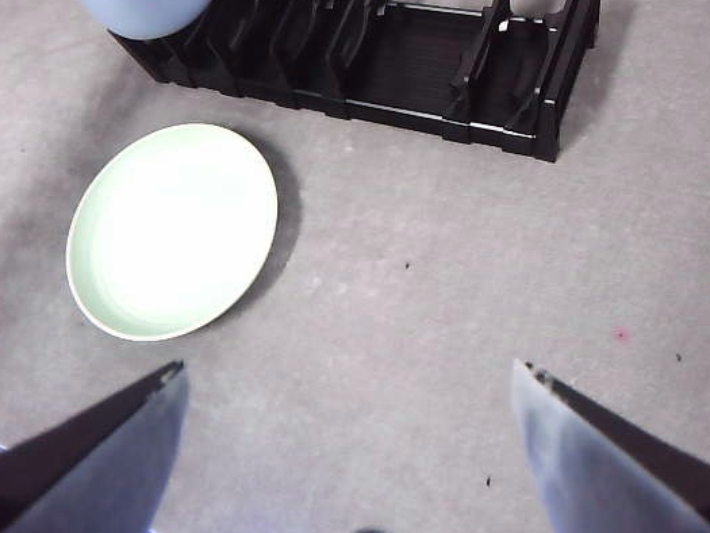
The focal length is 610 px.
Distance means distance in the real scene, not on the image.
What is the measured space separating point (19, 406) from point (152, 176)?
0.759 feet

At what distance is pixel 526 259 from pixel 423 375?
0.115 metres

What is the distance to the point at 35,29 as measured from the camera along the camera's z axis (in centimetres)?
70.0

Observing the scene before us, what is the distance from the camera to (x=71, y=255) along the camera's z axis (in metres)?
0.545

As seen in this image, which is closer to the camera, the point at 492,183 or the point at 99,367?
the point at 492,183

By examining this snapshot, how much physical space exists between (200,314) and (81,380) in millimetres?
121

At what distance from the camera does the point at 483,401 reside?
0.428 m

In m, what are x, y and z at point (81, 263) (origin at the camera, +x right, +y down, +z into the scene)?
(-0.242, -0.003, 0.546)

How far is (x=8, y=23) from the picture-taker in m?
0.716

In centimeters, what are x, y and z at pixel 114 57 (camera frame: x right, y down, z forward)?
(-25.5, -22.2, 65.0)

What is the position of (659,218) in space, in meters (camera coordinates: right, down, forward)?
(0.217, -0.034, 0.433)

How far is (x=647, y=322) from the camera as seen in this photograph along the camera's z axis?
41.3 cm

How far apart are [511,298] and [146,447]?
1.216ft

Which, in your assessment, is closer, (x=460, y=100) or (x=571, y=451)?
(x=571, y=451)

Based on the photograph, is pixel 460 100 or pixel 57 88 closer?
pixel 460 100

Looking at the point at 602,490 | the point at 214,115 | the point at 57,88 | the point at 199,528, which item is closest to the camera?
the point at 602,490

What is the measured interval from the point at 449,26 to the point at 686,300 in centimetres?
29.5

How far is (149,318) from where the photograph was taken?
20.84 inches

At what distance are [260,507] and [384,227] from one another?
23.1 centimetres

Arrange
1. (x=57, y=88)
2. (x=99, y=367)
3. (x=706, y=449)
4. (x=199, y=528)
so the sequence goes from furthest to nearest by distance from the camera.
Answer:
1. (x=57, y=88)
2. (x=99, y=367)
3. (x=199, y=528)
4. (x=706, y=449)

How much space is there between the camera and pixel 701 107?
45.0 centimetres

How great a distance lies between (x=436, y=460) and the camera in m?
0.424

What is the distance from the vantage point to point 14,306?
0.576m
